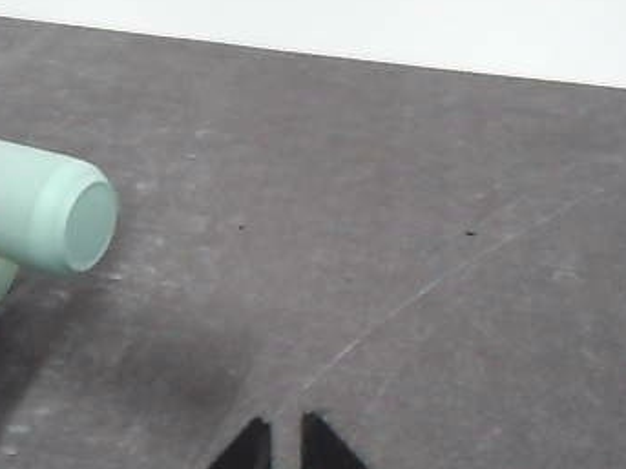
### Which horizontal and vertical shift centers the end effector on the pot handle near x=39, y=208?
Options: 6.1 cm left, then 0.7 cm up | 6.1 cm right, then 0.7 cm up
6.1 cm left, then 0.7 cm up

### How much more forward travel do the fingers need to be level with the pot handle near x=39, y=208?
Options: 9.0 cm | 6.2 cm | 13.1 cm | 4.3 cm
9.0 cm

